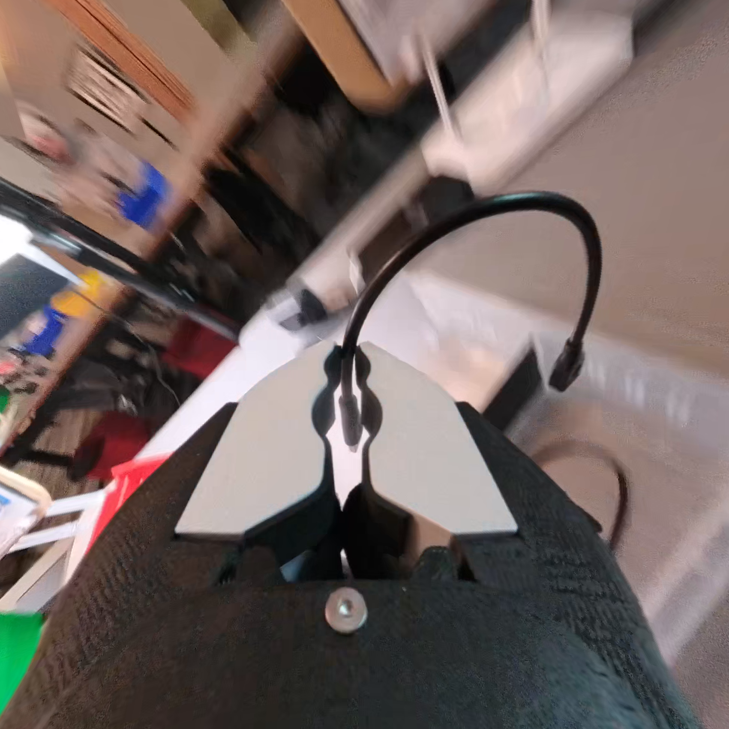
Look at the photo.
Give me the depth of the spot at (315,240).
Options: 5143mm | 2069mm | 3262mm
2069mm

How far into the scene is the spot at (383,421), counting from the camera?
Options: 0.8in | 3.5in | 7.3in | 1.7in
3.5in

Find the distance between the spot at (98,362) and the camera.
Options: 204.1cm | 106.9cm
204.1cm

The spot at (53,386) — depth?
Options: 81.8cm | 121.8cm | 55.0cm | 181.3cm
181.3cm

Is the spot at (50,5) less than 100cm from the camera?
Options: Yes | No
No

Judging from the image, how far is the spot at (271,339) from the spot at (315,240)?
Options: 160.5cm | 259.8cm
160.5cm

